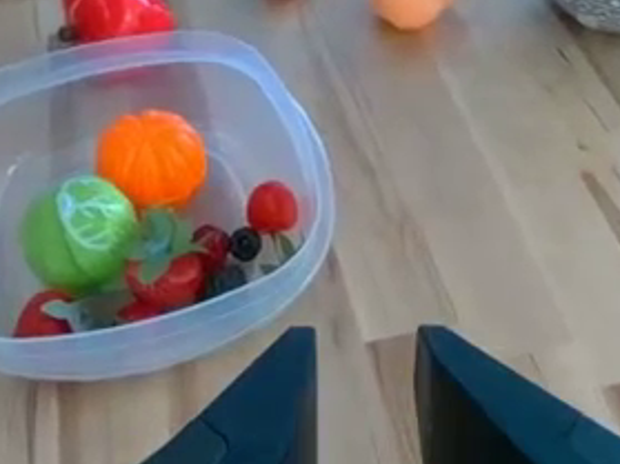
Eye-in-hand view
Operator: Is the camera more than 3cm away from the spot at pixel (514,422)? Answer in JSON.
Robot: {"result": true}
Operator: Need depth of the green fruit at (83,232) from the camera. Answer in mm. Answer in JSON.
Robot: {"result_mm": 293}
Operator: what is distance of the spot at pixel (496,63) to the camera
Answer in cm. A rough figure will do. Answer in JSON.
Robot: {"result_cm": 43}
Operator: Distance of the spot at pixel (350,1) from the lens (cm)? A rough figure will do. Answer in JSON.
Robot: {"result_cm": 47}
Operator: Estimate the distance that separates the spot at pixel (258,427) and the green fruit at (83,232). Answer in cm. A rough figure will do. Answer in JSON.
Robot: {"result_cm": 24}
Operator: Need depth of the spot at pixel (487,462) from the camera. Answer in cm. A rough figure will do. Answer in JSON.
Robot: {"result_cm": 7}
